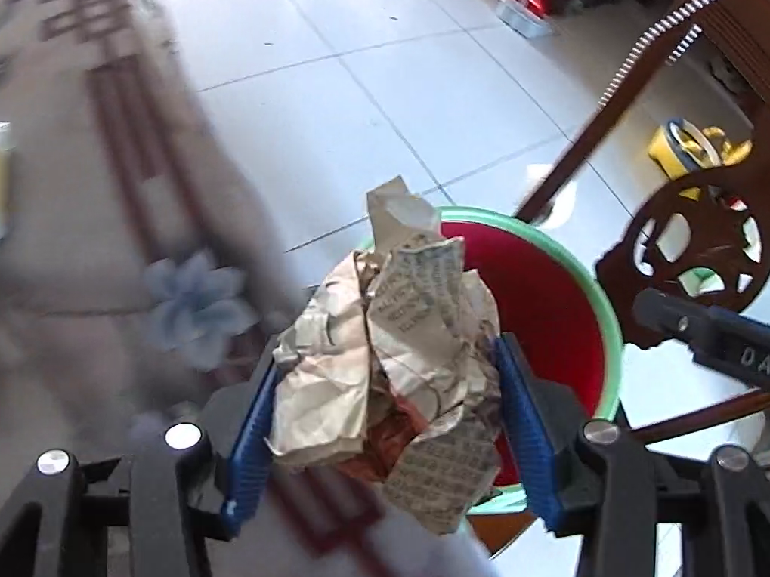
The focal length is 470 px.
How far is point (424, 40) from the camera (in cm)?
163.6
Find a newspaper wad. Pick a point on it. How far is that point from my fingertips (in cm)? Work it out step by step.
Where the fingertips would meet: pixel (394, 348), depth ≈ 13.1 cm
Newspaper wad: pixel (388, 392), depth ≈ 9.1 cm
Ahead = object depth - fingertip depth = 9.1 - 13.1 = -4.0 cm
Right of the fingertips ≈ -0.1 cm
Down from the fingertips ≈ -0.1 cm
Total distance = sqrt(ahead^2 + right^2 + down^2) = sqrt((-4.0)^2 + (-0.1)^2 + (-0.1)^2) = 4.0 cm
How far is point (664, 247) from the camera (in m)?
0.459
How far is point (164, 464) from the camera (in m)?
0.063
